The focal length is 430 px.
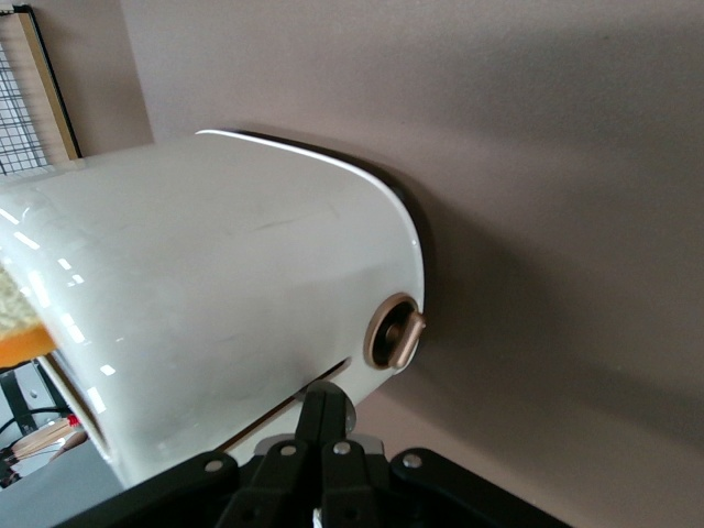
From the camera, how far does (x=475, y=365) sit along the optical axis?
0.236 m

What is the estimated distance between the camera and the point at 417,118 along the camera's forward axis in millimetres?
204

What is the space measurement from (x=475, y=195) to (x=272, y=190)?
0.094 meters

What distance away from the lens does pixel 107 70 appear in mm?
435

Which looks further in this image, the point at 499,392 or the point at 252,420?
the point at 499,392

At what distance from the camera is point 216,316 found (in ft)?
0.470

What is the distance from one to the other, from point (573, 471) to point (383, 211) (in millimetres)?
166

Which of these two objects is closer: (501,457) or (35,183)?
(35,183)

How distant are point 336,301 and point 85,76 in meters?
0.488

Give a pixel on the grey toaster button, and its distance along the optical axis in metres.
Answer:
[350,411], 0.144 metres

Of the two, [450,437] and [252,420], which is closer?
[252,420]

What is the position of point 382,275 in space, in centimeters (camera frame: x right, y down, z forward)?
(1.2, 0.5, 19.5)

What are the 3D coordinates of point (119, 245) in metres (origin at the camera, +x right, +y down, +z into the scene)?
(-0.084, -0.007, 0.149)

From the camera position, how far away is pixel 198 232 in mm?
161

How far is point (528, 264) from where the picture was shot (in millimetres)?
192

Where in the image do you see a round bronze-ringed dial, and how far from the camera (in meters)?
(394, 333), 0.204 meters

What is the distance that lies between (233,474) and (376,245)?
11.6 cm

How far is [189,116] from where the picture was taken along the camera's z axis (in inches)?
13.80

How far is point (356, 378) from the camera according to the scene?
0.660ft
